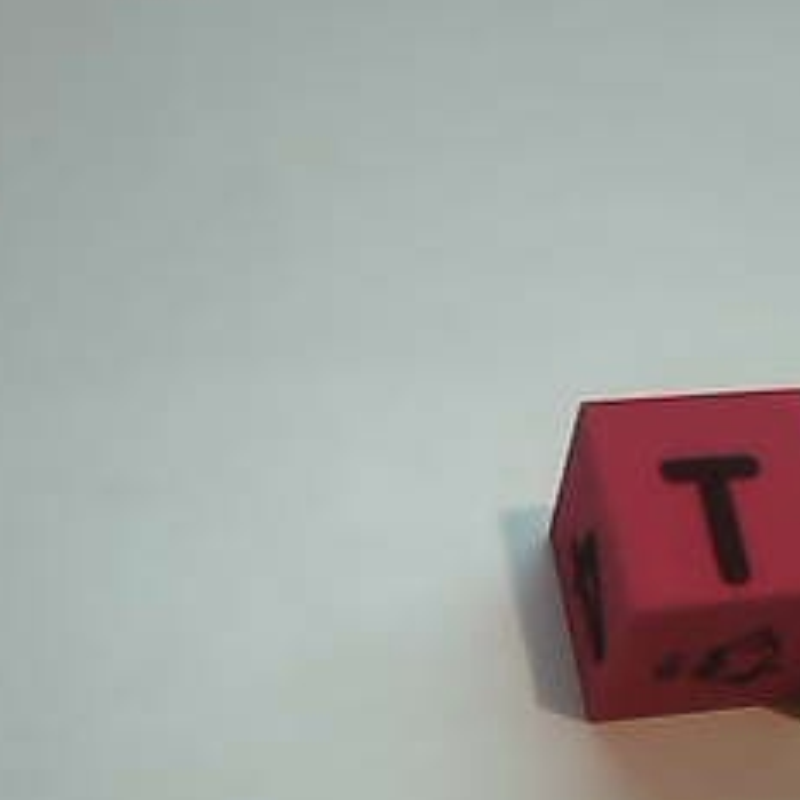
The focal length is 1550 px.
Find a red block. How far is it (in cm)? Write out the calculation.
Pixel: (702, 537)
Opposite edges: (693, 397), (722, 704)
Span in the image = √((722 − 693)² + (704 − 397)²) = 308 px
True span ≈ 6.6 cm
Distance = focal length × true span ÷ span in the image = 1550 × 6.6 ÷ 308 = 33.2 cm
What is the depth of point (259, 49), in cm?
42.7
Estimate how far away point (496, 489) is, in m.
0.37
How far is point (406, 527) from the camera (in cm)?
35.8
